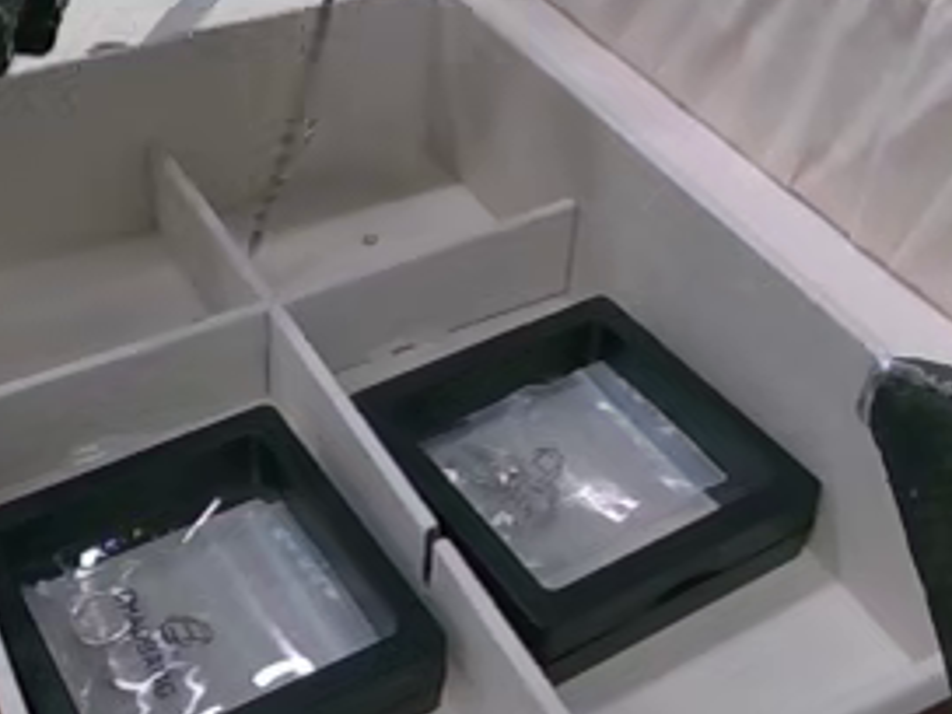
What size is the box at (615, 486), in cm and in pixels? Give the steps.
True size ≈ 7.1 cm
Opposite edges: (508, 332), (700, 607)
Apparent size = √((700 − 508)² + (607 − 332)²) = 335 px
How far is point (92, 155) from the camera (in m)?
0.336
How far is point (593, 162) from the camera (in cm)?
30.9
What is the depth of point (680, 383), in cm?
28.7
